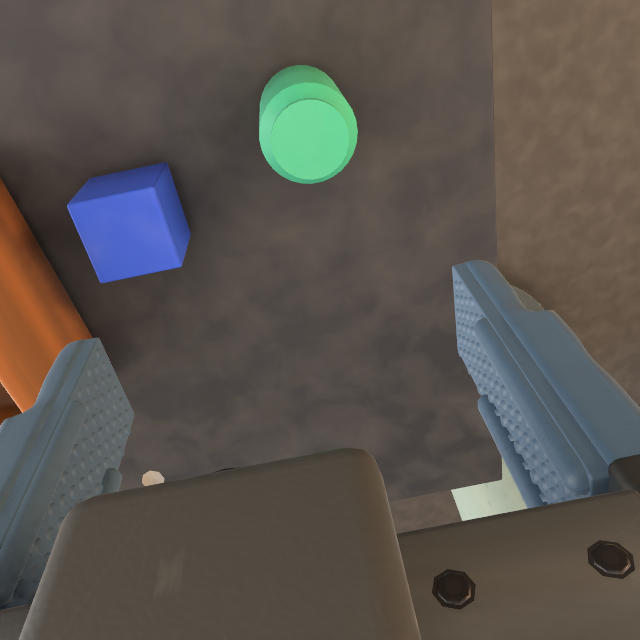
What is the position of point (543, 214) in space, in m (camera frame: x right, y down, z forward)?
(0.515, -0.243, 1.312)

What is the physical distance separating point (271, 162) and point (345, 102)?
0.06m

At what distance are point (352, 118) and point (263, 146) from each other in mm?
56

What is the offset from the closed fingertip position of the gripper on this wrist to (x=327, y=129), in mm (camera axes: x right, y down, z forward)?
(14, -117, 173)

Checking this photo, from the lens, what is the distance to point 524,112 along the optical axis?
1189mm

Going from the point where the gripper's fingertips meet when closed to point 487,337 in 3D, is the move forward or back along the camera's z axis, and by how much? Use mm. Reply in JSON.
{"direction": "back", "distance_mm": 37}

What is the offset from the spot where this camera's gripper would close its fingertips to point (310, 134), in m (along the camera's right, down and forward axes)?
(0.004, -0.114, 0.174)

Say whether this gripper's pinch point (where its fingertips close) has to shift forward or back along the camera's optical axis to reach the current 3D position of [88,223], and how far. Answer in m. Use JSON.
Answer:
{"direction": "forward", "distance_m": 0.223}

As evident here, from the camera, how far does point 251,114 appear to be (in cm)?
41.1

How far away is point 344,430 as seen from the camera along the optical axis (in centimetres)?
57.4

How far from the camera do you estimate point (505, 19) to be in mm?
1095

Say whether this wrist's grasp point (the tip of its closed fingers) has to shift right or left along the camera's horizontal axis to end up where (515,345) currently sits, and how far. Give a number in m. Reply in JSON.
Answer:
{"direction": "right", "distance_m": 0.049}

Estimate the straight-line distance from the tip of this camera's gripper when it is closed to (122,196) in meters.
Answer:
0.26

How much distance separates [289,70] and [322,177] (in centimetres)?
8.5

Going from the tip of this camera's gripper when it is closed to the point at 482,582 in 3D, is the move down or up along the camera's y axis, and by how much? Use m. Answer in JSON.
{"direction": "down", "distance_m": 0.023}

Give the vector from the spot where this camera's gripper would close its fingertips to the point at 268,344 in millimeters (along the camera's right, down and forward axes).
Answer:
(-37, 16, 356)

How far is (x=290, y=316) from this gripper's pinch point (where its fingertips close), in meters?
0.34

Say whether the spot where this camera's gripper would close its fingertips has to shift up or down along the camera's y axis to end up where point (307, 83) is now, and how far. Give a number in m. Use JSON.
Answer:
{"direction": "up", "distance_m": 0.143}

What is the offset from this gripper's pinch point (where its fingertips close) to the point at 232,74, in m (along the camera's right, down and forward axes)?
(-0.051, -0.177, 0.239)

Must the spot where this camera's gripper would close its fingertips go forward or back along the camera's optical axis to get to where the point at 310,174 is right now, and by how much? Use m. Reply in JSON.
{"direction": "forward", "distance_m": 0.186}
